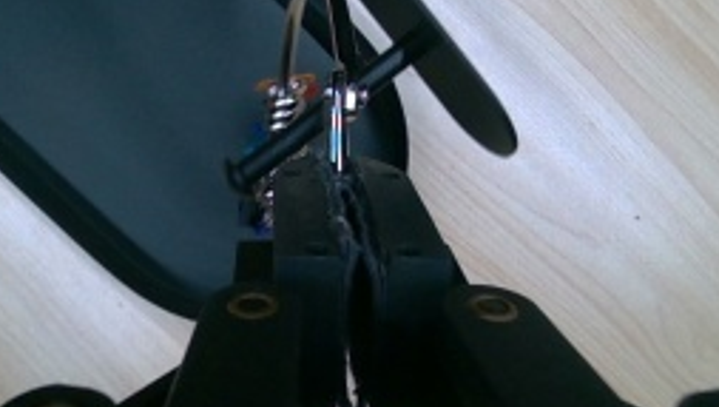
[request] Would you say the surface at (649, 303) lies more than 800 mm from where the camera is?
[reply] No.
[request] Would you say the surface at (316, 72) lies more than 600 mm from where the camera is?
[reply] No.
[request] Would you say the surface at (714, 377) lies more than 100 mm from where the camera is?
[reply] Yes.
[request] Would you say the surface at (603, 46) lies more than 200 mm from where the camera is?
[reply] Yes.
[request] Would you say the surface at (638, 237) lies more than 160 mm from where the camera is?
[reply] Yes.
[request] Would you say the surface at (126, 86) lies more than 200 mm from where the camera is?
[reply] Yes.
